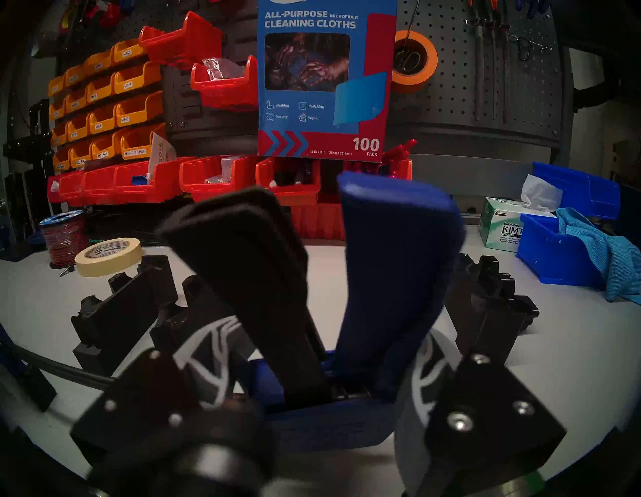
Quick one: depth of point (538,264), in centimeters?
31.5
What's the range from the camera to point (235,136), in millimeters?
548
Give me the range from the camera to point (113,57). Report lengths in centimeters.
41.5
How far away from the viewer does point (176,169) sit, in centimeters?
46.1
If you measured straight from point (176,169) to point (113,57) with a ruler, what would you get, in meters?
0.335
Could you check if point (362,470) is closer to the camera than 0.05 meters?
no
